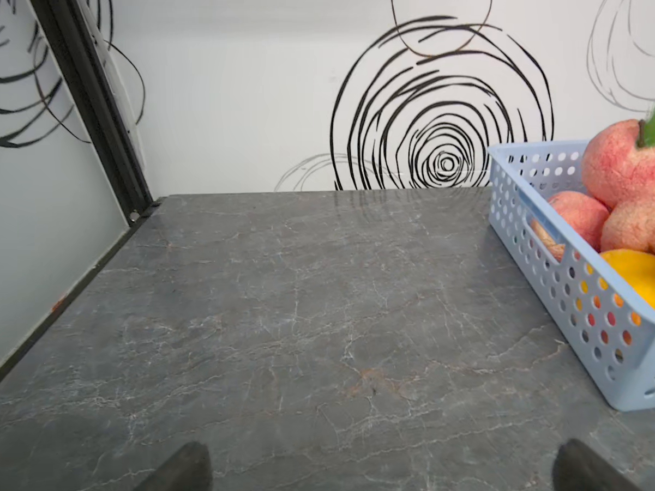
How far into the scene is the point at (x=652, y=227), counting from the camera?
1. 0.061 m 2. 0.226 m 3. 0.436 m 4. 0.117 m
2. 0.226 m
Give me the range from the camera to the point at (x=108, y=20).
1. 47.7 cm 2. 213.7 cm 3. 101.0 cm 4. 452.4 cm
1. 47.7 cm
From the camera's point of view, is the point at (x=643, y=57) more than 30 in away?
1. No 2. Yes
1. No
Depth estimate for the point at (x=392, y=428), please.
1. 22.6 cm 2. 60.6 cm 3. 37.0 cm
1. 22.6 cm
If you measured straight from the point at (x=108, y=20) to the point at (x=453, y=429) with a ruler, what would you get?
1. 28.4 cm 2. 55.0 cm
2. 55.0 cm
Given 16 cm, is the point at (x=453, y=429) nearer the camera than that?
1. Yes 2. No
2. No
